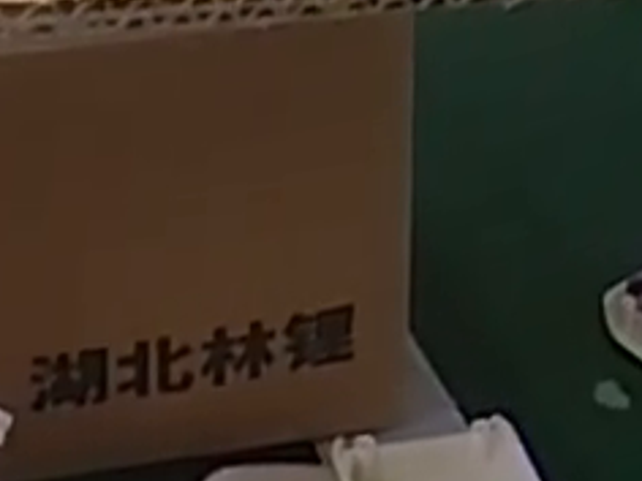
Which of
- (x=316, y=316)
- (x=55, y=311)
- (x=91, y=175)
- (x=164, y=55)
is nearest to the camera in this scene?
(x=164, y=55)

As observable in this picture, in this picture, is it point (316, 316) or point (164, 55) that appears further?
point (316, 316)

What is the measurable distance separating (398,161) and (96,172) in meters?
0.112

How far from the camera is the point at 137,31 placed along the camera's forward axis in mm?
253

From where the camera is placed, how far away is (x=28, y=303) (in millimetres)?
341

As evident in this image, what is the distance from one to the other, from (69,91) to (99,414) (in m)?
0.166

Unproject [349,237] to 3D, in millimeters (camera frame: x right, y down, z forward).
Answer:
(7, -1, 403)

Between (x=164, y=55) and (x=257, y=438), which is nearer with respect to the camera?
(x=164, y=55)

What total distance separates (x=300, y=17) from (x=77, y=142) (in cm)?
4.8

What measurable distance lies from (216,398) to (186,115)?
15.1cm

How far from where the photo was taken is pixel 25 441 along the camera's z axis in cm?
41.7

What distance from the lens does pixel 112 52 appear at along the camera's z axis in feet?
0.837

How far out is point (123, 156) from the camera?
29.4 cm

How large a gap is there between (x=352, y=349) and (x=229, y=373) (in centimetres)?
3.2

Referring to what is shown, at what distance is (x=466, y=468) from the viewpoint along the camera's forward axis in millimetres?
411

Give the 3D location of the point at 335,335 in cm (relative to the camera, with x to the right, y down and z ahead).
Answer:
(0.4, 2.3, 42.7)

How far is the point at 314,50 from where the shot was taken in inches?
10.73

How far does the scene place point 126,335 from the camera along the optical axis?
0.402 metres

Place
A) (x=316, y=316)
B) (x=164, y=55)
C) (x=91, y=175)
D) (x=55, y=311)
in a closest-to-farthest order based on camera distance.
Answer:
(x=164, y=55) < (x=91, y=175) < (x=55, y=311) < (x=316, y=316)

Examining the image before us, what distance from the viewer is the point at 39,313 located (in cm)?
34.9

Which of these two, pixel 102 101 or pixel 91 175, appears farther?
pixel 91 175

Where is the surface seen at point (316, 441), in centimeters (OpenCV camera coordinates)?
(-0.1, 5.1, 44.5)

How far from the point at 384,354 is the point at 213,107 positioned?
162mm
